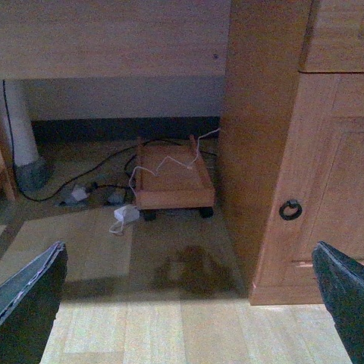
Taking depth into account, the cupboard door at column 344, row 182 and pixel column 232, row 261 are 0.378 m apart.
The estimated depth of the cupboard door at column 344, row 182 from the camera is 0.557 m.
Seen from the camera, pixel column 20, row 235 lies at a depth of 0.897 m.
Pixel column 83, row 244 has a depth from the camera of 0.875 m.
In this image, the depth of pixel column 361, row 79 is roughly 0.463 m.
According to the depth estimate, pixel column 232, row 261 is 0.827 m from the camera.
